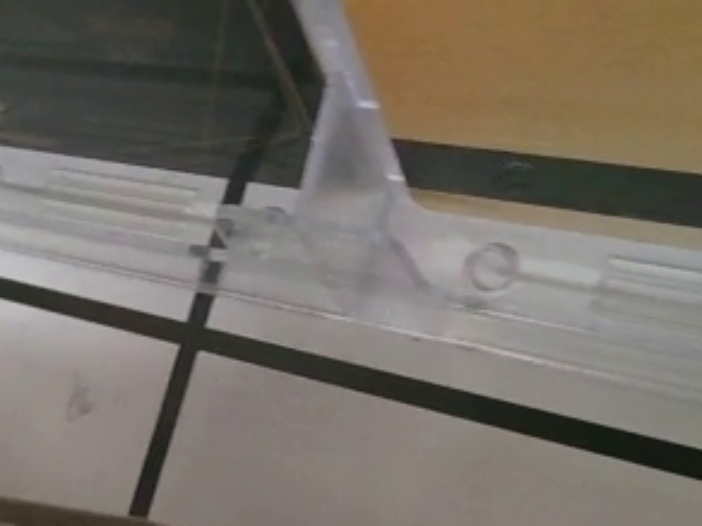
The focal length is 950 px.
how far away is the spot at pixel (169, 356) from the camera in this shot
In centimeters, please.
15.7
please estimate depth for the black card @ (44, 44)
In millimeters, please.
139
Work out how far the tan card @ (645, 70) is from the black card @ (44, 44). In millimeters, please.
82
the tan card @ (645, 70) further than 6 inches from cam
no
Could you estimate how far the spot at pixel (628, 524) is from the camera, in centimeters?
13.0
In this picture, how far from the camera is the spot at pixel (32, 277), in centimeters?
17.0
